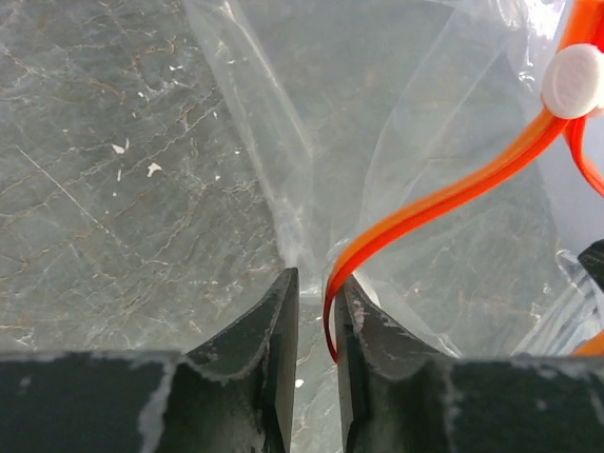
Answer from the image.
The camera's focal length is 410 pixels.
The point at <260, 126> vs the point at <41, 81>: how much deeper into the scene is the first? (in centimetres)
7.8 centimeters
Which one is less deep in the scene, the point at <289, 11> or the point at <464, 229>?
the point at <289, 11>
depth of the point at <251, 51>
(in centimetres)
33.3 centimeters
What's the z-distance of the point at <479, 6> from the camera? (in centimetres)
50.9 centimeters
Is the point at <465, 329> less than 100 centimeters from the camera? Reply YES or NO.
YES
